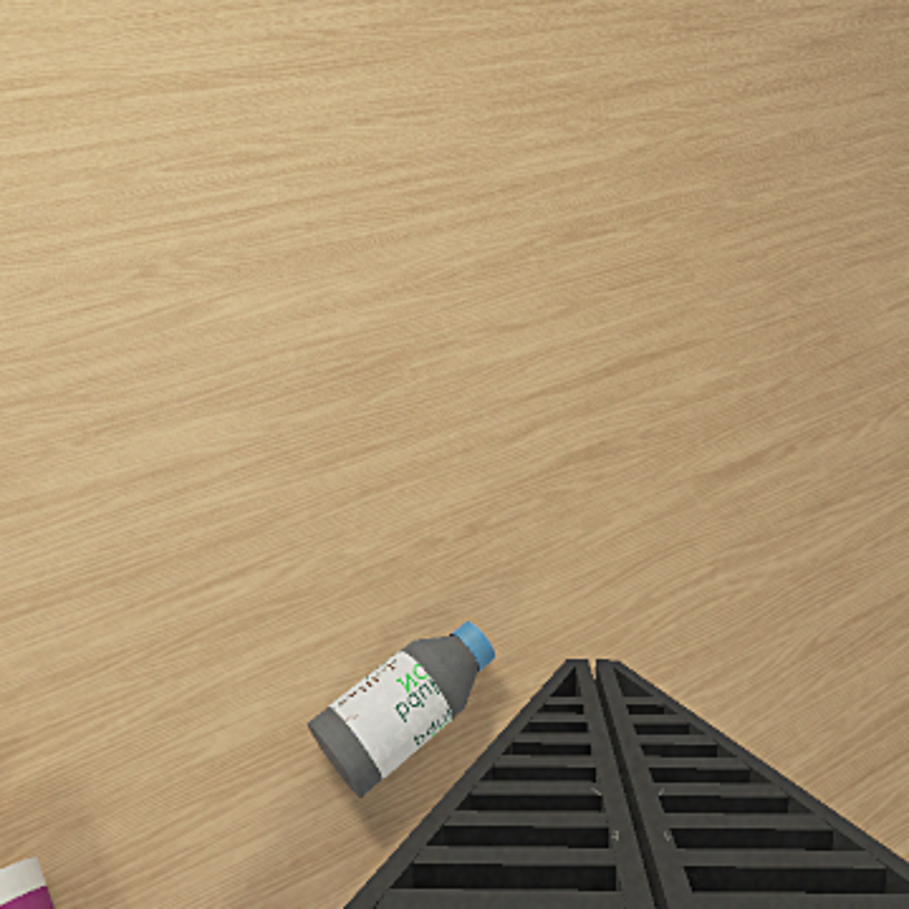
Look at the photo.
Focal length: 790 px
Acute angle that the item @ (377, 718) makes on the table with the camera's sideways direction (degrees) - 39 degrees
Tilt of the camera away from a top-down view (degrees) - 28 degrees
